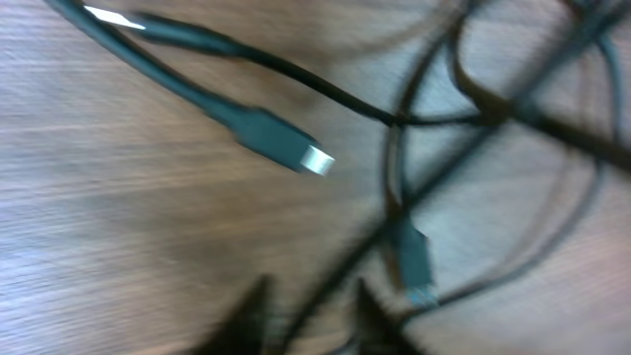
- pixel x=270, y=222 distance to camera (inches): 4.3
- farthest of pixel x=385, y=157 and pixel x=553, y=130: pixel x=553, y=130
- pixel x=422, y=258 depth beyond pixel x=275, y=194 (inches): 1.2
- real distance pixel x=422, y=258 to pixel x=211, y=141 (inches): 3.9
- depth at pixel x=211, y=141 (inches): 3.7
